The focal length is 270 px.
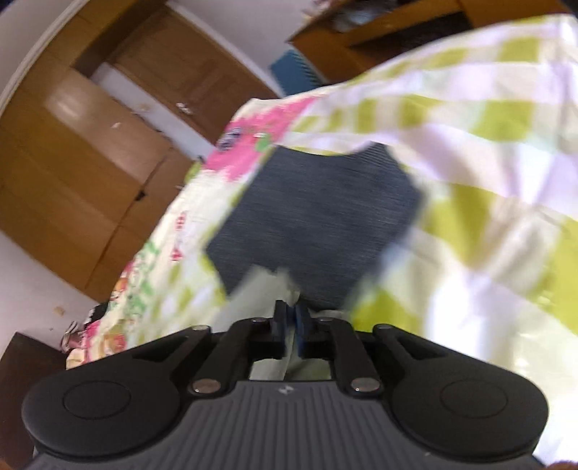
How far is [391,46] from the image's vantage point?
3.008ft

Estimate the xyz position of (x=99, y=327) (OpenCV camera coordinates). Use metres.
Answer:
(-1.014, 0.436, 1.122)

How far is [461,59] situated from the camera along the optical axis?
0.221m

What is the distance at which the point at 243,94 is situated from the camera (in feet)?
8.431

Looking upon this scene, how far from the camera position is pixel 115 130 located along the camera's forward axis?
68.91 inches

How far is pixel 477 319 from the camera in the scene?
0.403 ft

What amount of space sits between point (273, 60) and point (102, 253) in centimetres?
246.5

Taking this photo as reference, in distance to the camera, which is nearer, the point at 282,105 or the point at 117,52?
the point at 282,105

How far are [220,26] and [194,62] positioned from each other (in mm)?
481

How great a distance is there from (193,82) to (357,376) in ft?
9.913

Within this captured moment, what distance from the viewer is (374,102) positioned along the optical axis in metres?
0.334

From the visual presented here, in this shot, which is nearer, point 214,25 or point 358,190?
point 358,190

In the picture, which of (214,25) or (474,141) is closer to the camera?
(474,141)

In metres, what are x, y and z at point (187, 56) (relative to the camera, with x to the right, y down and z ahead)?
(-1.086, -1.987, 2.169)

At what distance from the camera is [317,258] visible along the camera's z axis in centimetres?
22.7

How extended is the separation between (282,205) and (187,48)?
2956 millimetres

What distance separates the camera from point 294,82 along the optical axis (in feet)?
7.207

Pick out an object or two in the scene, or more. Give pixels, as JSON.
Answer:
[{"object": "pale cloth", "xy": [260, 289]}]
